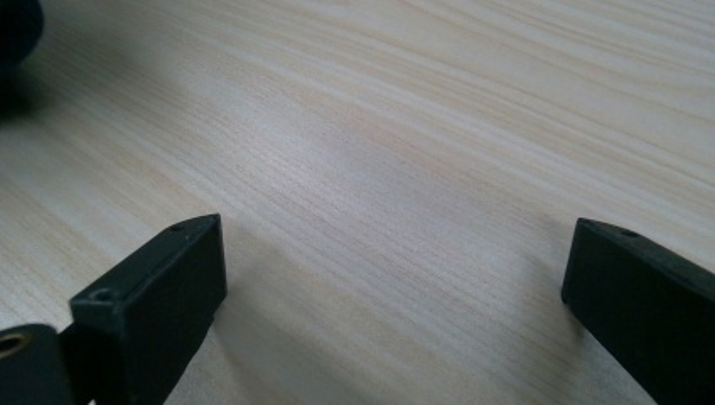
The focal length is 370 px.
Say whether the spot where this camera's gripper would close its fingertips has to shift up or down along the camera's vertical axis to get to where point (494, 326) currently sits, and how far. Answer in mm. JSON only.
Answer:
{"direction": "down", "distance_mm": 27}

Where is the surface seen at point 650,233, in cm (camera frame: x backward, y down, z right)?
(-10.9, 1.0, 8.8)

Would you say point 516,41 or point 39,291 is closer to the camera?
point 39,291

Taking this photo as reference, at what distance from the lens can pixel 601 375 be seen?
92 mm

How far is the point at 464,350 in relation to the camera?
0.095 meters

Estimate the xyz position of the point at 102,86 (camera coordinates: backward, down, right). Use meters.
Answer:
(-0.136, -0.043, -0.095)

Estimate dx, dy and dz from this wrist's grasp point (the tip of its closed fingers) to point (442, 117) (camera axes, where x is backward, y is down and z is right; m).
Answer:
(-0.016, -0.036, 0.021)

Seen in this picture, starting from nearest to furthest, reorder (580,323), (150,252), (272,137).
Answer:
(150,252) → (580,323) → (272,137)

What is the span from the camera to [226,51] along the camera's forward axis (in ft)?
0.472

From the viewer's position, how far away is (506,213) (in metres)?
0.112

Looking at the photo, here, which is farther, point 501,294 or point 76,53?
point 76,53

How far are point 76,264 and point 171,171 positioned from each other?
38 mm

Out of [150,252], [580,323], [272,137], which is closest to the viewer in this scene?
[150,252]

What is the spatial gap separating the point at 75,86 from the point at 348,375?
0.142 m

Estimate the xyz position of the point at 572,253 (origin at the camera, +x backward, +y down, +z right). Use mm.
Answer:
(-81, 12, 48)

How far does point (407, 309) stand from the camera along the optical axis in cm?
10.0

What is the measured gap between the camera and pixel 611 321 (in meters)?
0.072

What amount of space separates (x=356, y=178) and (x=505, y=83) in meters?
0.068

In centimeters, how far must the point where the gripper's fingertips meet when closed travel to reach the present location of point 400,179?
1.6

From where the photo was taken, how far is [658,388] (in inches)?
2.43

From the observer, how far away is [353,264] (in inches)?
4.15

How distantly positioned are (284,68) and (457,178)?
0.253 ft

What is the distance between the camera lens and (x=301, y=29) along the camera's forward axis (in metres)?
0.149

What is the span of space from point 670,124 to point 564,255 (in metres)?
0.067

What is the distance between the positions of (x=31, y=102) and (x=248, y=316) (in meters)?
0.117

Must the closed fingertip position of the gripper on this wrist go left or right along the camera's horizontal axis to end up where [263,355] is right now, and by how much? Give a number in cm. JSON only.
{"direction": "left", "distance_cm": 3.3}

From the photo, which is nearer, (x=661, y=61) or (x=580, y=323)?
(x=580, y=323)
